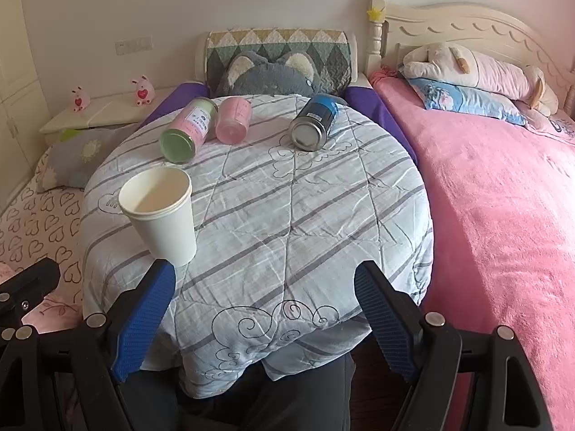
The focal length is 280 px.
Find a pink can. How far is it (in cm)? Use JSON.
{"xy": [234, 111], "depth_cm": 46.1}
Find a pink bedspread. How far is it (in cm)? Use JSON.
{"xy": [485, 178], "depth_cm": 60.3}
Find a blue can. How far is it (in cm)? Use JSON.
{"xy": [309, 130], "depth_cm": 42.6}
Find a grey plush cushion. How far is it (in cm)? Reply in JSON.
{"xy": [249, 73], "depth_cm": 107.5}
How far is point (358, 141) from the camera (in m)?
0.469
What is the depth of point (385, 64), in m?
1.214
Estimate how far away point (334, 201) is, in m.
0.354
